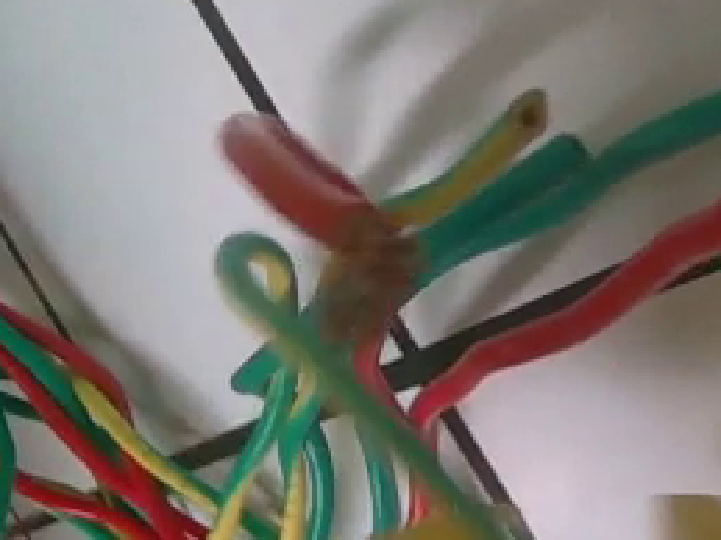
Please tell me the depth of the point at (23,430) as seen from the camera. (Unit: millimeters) 254 millimeters.
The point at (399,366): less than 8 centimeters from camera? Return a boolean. False
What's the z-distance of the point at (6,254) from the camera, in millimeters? 220 millimeters.
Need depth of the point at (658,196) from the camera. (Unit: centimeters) 9.1 centimeters.
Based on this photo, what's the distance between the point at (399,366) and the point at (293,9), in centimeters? 4.4 centimeters.
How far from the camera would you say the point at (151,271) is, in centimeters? 17.5 centimeters.
